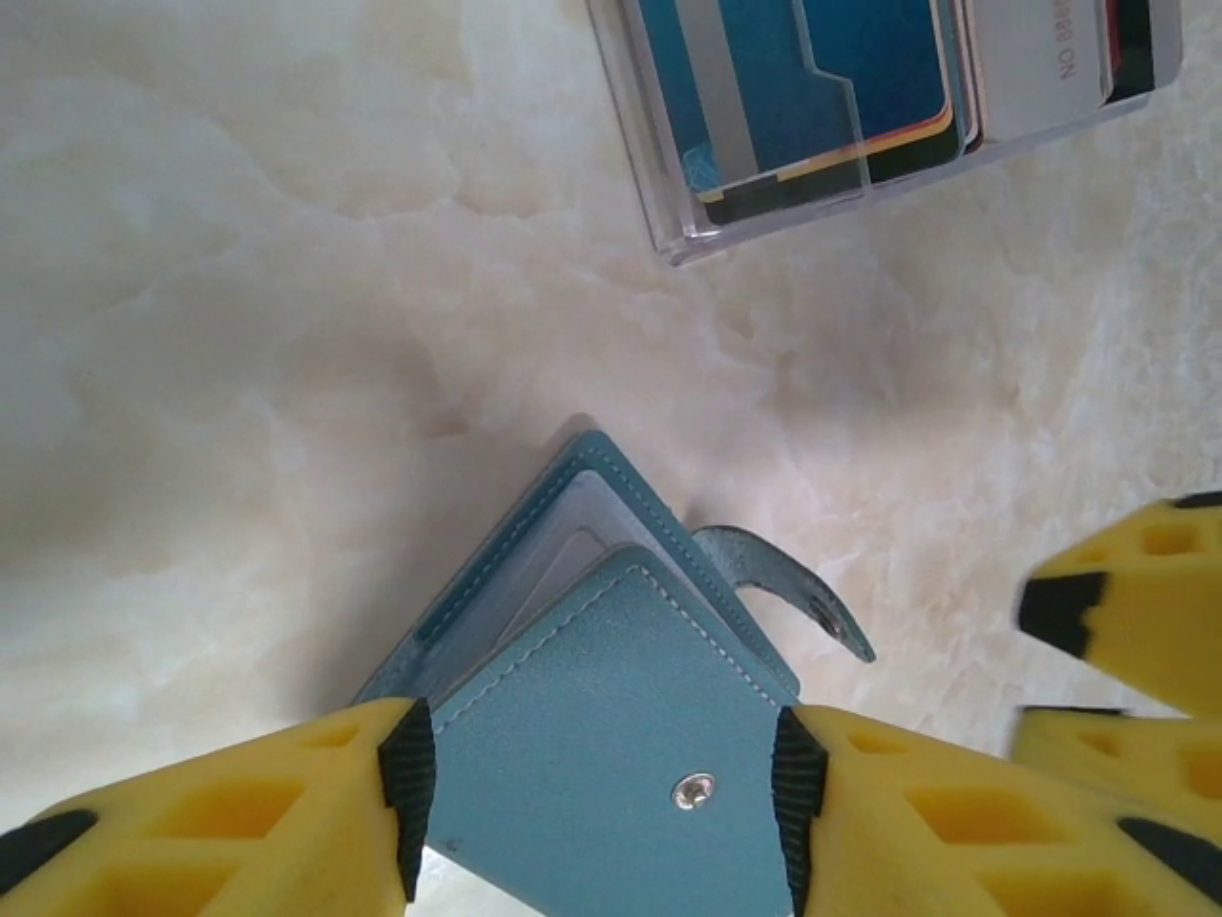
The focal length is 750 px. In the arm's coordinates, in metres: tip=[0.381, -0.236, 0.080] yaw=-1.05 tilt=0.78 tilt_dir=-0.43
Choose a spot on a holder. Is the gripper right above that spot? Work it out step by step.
Holder: at (611, 734)
Where the gripper would land: (477, 676)
Error right in the image ≈ 0.023 m
Error up in the image ≈ -0.013 m
Image right, in the arm's axes = (cos(yaw), sin(yaw)) = (cos(-1.05), sin(-1.05)) = (0.498, -0.867)
Image up, in the arm's axes = (-sin(yaw), cos(yaw)) = (0.867, 0.498)
Move = error right · image right + error up · image up = 0.023 · (0.498, -0.867) + (-0.013) · (0.867, 0.498) = (0.000, -0.026) m
Target = tip + move = (0.381, -0.236) + (0.000, -0.026) = (0.381, -0.262) m
Length of the move = √(0.000² + (-0.026)²) = 0.026 m
Lined up (within 0.02 m)? 0.026 ≥ 0.02, so no
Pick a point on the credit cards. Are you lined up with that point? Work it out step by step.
Credit cards: at (821, 79)
Where the gripper would land: (477, 676)
Error right in the image ≈ 0.069 m
Error up in the image ≈ 0.109 m
Image right, in the arm's axes = (cos(yaw), sin(yaw)) = (cos(-1.05), sin(-1.05)) = (0.498, -0.867)
Image up, in the arm's axes = (-sin(yaw), cos(yaw)) = (0.867, 0.498)
Move = error right · image right + error up · image up = 0.069 · (0.498, -0.867) + 0.109 · (0.867, 0.498) = (0.129, -0.006) m
Target = tip + move = (0.381, -0.236) + (0.129, -0.006) = (0.510, -0.242) m
Length of the move = √(0.129² + (-0.006)²) = 0.129 m
Lined up (within 0.02 m)? 0.129 ≥ 0.02, so no
